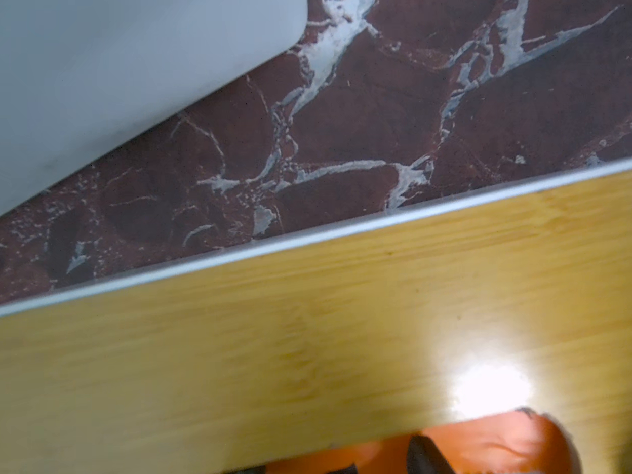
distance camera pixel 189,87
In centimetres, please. 14.7 cm
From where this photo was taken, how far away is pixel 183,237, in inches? 6.7 in
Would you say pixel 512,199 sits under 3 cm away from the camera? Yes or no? no
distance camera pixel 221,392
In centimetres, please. 7.5 cm
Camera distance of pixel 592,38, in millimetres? 153 mm
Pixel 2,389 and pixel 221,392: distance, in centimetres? 4.8 cm
